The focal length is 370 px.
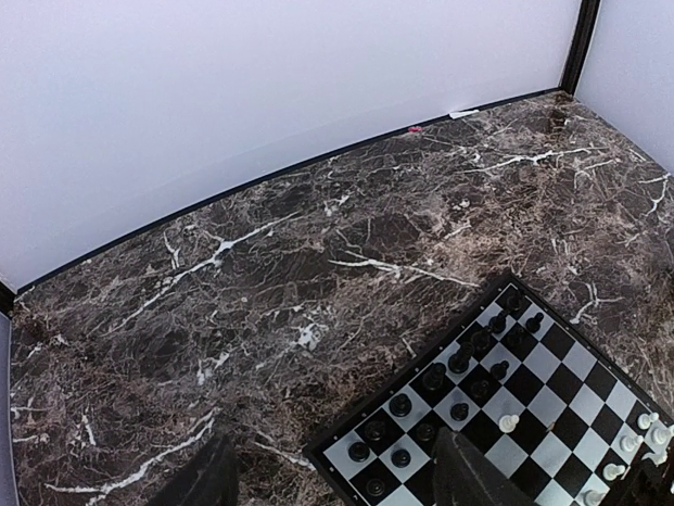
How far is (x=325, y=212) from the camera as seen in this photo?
469 mm

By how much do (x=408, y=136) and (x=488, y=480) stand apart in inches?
21.72

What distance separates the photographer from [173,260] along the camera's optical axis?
43.9 cm

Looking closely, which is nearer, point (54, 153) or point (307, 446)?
point (307, 446)

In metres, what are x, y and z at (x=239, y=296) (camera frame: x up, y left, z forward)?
(-0.049, 0.108, 0.401)

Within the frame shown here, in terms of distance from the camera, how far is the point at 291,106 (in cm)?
48.6

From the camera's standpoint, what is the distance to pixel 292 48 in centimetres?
42.3

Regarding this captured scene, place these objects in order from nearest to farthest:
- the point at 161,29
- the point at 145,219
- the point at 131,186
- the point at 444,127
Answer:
the point at 161,29
the point at 131,186
the point at 145,219
the point at 444,127

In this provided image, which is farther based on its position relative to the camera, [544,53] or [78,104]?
[544,53]

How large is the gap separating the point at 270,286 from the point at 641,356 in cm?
43.8

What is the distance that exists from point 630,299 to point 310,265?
0.398 meters

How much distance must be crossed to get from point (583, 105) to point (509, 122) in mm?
234

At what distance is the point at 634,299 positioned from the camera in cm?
35.8

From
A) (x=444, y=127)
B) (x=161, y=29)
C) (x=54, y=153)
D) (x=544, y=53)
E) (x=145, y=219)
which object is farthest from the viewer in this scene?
(x=544, y=53)

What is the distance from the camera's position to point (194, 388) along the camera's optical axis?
1.110ft

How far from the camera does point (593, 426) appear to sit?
0.266 m

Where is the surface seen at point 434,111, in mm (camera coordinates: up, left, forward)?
(247, -171, 606)

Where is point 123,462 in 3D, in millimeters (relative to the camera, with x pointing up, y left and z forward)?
(-209, 212, 289)

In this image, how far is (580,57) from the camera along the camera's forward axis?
0.621m

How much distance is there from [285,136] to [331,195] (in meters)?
0.118

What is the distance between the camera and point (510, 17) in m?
0.518

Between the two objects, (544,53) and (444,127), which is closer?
(444,127)

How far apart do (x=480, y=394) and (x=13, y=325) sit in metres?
0.601
